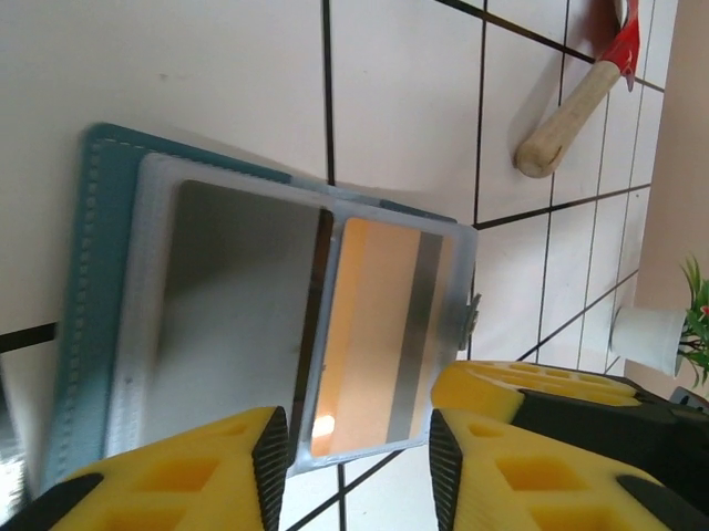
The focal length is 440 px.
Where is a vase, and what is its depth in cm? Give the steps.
Location: (646, 336)
Opposite edges: (645, 365), (649, 310)
Size in the image = √((649 - 645)² + (365 - 310)²) = 55 px
Physical size ≈ 5.9 cm
Depth = focal length · physical size / size in the image = 440 · 5.9 / 55 = 47.2 cm
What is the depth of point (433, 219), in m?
0.180
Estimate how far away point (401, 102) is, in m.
0.171
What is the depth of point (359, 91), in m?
0.154
